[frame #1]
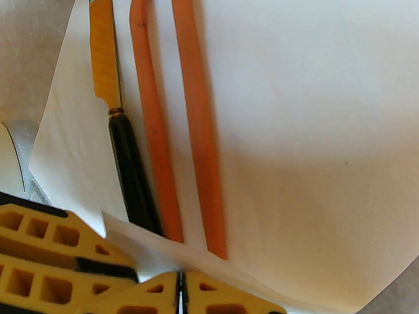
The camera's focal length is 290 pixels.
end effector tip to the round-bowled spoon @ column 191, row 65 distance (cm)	7.1
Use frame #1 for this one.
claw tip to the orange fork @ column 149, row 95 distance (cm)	6.7
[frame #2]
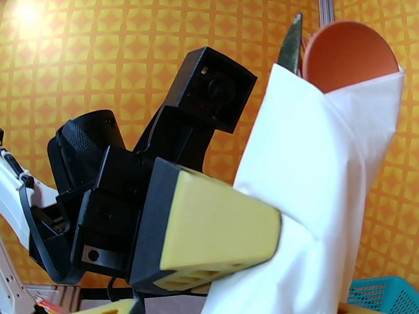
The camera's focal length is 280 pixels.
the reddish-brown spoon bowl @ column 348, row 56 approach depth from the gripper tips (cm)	4.1
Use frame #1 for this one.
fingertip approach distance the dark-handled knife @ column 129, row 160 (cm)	4.5
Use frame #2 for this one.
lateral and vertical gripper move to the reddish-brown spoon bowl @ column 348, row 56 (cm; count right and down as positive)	(+4.6, -8.1)
